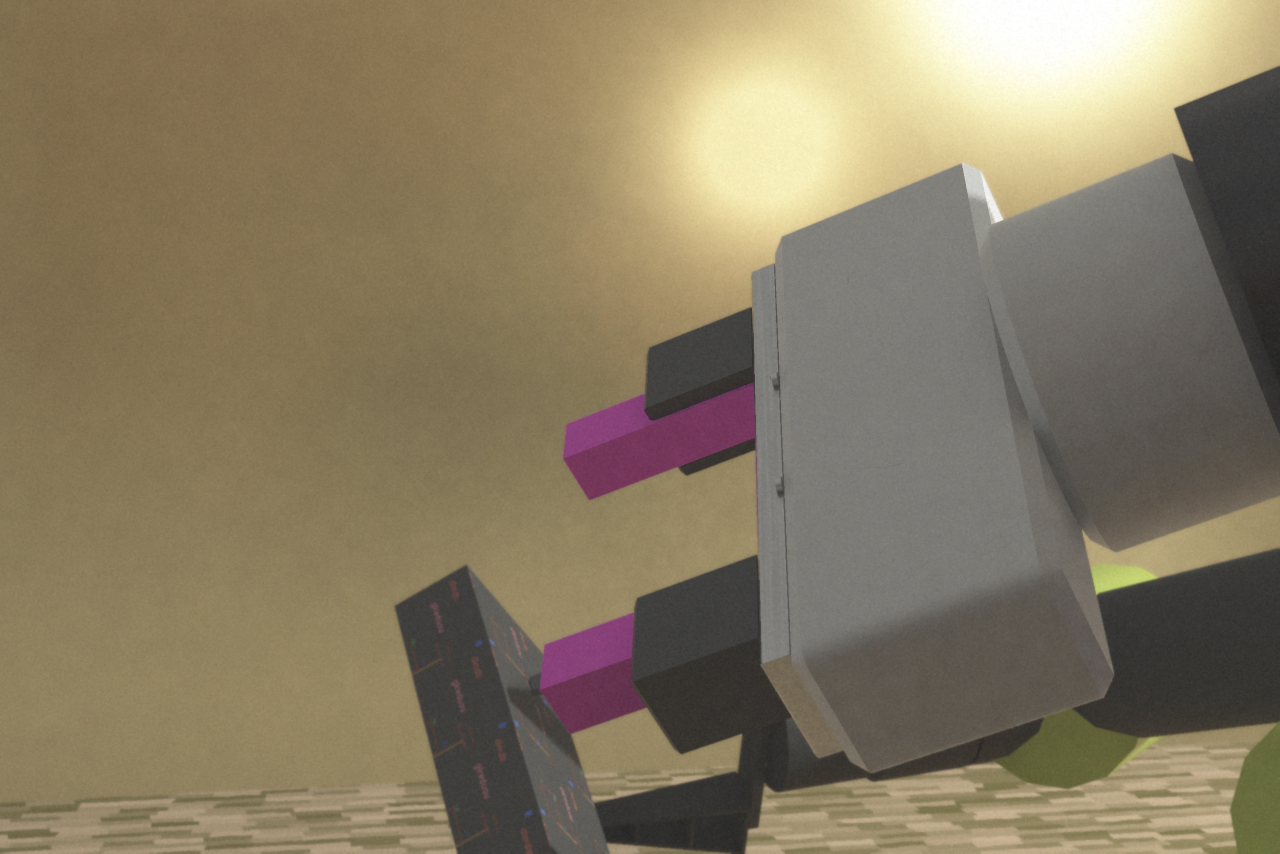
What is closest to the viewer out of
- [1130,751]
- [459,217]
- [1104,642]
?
[1104,642]

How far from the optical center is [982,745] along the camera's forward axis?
1.034 meters

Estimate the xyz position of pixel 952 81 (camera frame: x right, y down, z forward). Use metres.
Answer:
(0.543, -0.601, 3.749)

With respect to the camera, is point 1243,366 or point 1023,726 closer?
point 1243,366

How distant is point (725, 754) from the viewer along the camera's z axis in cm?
384.9

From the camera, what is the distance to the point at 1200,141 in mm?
361

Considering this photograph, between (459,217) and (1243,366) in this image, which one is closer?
(1243,366)

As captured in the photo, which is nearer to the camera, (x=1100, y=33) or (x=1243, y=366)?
(x=1243, y=366)

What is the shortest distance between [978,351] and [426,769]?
11.521ft

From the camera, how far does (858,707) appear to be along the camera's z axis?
352 mm

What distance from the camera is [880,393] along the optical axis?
1.289 ft

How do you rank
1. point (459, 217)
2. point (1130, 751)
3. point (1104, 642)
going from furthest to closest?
point (459, 217)
point (1130, 751)
point (1104, 642)

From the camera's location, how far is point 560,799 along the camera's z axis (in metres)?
0.969

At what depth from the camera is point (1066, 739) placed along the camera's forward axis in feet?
3.382

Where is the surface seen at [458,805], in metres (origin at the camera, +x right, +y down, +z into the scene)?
(-0.080, 0.166, 0.948)

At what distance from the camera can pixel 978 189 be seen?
43.6cm

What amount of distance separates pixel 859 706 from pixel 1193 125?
11.4 centimetres

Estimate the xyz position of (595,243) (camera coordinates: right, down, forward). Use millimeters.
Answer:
(-77, -318, 3738)

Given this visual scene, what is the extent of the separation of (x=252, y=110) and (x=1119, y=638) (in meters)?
2.911

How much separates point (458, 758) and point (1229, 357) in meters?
0.654

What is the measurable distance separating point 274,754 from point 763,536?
3.524m

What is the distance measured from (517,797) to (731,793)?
6.37 inches

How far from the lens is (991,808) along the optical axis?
53.59 inches
